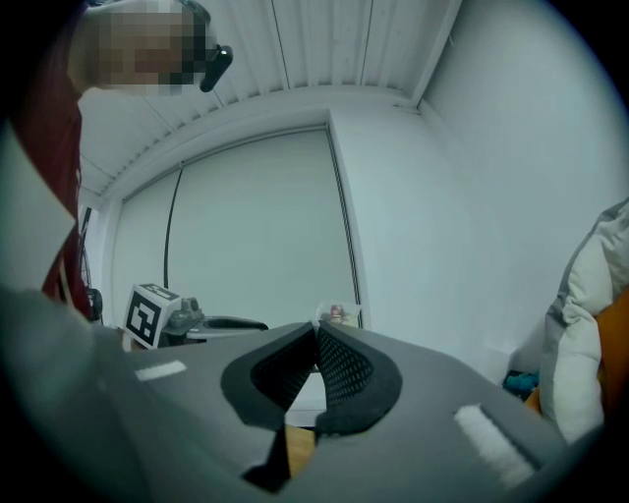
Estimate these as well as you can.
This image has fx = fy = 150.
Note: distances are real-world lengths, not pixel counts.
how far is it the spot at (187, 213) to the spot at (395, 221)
Just about 186.4 cm.
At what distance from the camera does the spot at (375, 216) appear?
Looks like 86.0 cm.
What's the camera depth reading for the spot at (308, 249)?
That's 106.4 cm.
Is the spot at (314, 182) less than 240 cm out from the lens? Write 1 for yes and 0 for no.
1
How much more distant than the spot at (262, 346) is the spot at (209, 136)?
111.6 cm behind.
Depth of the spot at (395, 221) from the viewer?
It's about 84.7 cm away.
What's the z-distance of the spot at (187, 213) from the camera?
I'd say 122.7 cm.
